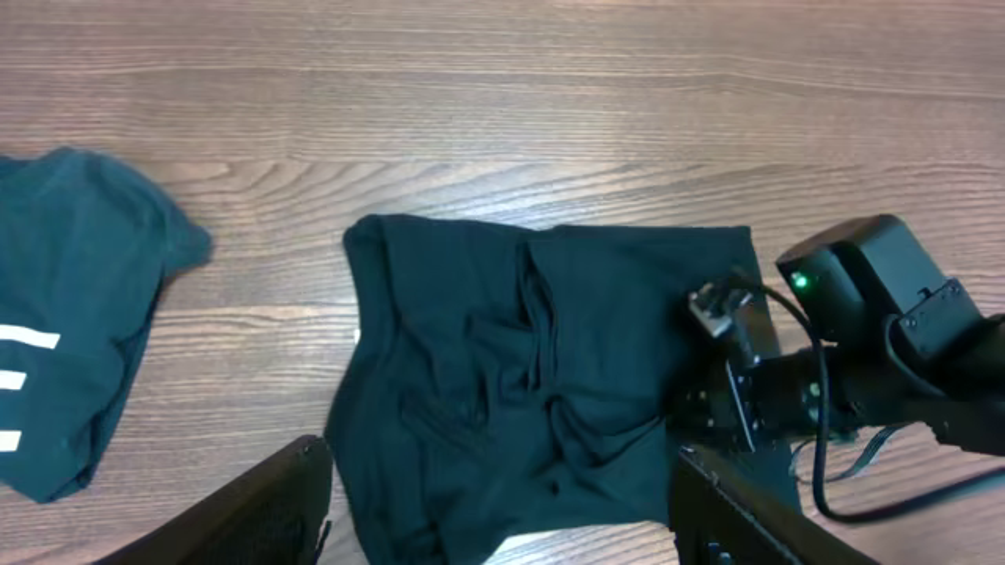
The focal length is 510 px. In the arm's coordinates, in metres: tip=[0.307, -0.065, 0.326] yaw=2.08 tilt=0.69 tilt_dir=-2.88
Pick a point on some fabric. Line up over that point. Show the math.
Fabric: at (528, 347)
Going straight down, the gripper lands at: (419, 409)
Error right in the image: about 0.088 m
Error up in the image: about 0.051 m
Image right, in the arm's axes = (cos(yaw), sin(yaw)) = (cos(2.08), sin(2.08)) = (-0.487, 0.873)
Image up, in the arm's axes = (-sin(yaw), cos(yaw)) = (-0.873, -0.487)
Move = error right * image right + error up * image up = 0.088 * (-0.487, 0.873) + 0.051 * (-0.873, -0.487) = (-0.087, 0.052) m
New position = tip + move = (0.307, -0.065) + (-0.087, 0.052) = (0.220, -0.013) m
Distance to move = sqrt((-0.087)^2 + 0.052^2) = 0.101 m
Lined up before the move (within 0.02 m)? 0.101 >= 0.02, so no
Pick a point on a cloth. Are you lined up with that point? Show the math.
Cloth: at (99, 236)
Going straight down, the gripper lands at: (419, 409)
Error right in the image: about -0.235 m
Error up in the image: about 0.119 m
Image right, in the arm's axes = (cos(yaw), sin(yaw)) = (cos(2.08), sin(2.08)) = (-0.487, 0.873)
Image up, in the arm's axes = (-sin(yaw), cos(yaw)) = (-0.873, -0.487)
Move = error right * image right + error up * image up = -0.235 * (-0.487, 0.873) + 0.119 * (-0.873, -0.487) = (0.011, -0.263) m
New position = tip + move = (0.307, -0.065) + (0.011, -0.263) = (0.318, -0.328) m
Distance to move = sqrt(0.011^2 + (-0.263)^2) = 0.263 m
Lined up (within 0.02 m)? 0.263 >= 0.02, so no
